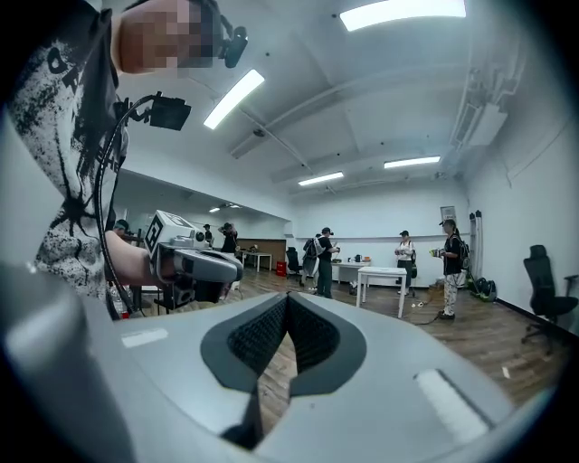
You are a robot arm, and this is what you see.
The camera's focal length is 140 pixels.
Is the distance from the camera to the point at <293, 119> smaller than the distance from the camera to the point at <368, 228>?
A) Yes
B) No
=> A
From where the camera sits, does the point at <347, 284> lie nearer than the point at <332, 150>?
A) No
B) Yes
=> A
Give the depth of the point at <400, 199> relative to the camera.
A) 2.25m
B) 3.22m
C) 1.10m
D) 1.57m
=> B
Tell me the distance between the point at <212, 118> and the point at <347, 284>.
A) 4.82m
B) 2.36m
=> A
